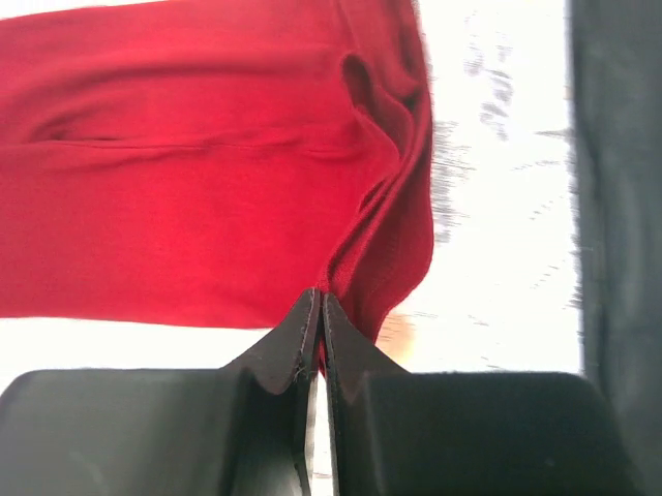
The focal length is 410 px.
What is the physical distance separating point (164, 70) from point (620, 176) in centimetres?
30.1

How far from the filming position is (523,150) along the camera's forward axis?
0.246 m

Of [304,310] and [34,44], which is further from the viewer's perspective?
[34,44]

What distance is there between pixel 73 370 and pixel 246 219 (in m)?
0.239

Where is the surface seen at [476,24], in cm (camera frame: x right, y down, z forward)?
(9.7, -14.4, 25.4)

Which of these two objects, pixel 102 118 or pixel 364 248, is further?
pixel 102 118

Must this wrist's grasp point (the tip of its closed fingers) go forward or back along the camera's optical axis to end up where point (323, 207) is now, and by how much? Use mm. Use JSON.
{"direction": "forward", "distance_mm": 112}

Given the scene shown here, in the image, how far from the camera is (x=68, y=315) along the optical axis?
0.288 meters

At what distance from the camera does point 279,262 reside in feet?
0.867

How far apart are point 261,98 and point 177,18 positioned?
0.090 meters

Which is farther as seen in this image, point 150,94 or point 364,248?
point 150,94

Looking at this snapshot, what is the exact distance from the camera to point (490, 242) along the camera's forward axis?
24.7 cm

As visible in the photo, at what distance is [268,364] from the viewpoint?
81mm

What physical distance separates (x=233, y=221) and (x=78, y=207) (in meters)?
0.118

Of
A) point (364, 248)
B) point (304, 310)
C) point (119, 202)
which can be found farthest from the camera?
point (119, 202)

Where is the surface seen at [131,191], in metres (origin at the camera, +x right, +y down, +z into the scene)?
(-0.134, -0.042, 0.282)

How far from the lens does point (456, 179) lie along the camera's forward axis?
0.252m

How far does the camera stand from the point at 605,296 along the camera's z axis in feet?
0.776

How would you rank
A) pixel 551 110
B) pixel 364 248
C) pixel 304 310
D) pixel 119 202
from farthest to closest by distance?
pixel 119 202 → pixel 551 110 → pixel 364 248 → pixel 304 310

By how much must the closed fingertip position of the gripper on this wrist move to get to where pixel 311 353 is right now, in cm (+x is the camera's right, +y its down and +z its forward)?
(-0.1, 0.4, -6.2)

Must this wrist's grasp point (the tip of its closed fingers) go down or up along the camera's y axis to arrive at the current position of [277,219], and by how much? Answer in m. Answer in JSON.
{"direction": "up", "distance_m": 0.039}

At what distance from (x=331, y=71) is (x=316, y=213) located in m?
0.092

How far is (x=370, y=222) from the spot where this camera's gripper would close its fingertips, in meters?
0.048

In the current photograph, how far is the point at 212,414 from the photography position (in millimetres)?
31

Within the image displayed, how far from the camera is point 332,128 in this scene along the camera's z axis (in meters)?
0.259

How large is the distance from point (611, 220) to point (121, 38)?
0.350 m

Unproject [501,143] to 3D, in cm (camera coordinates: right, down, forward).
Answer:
(11.0, -6.7, 24.9)
